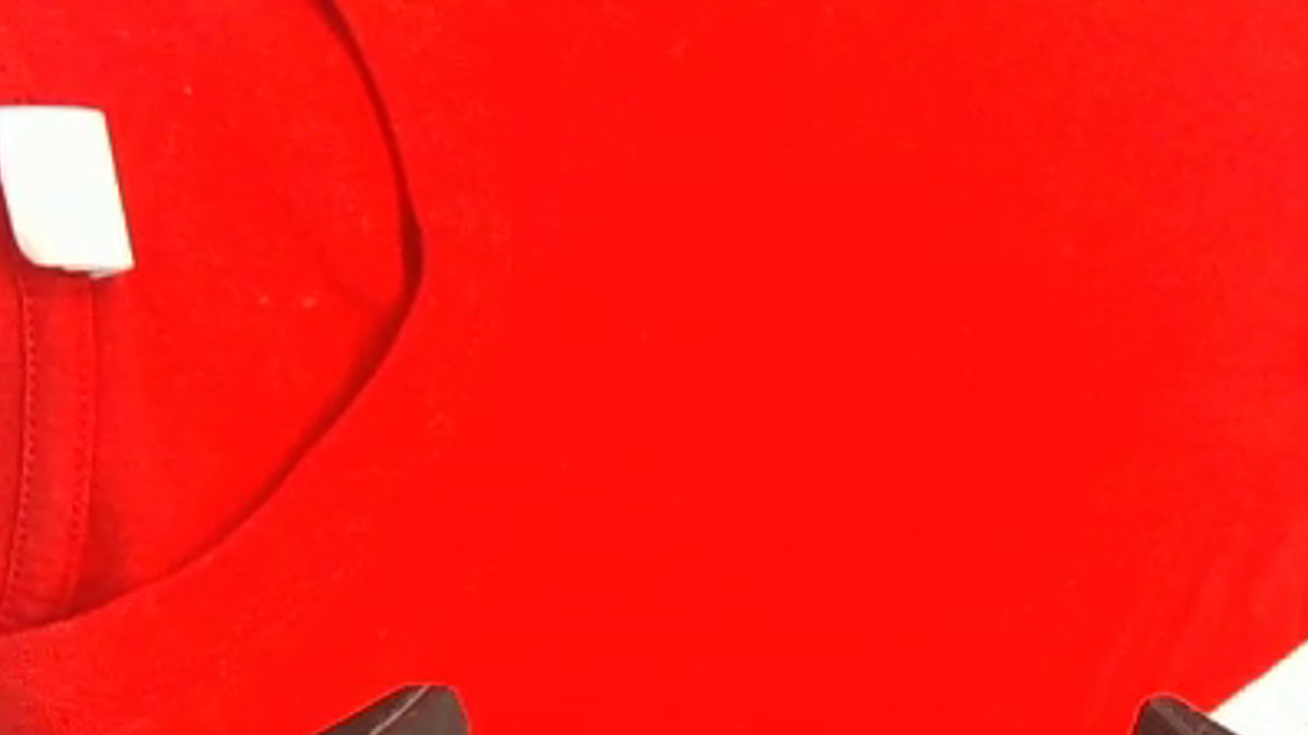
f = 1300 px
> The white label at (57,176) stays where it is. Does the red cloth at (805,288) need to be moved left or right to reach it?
Left.
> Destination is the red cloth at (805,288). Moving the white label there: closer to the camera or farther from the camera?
Farther.
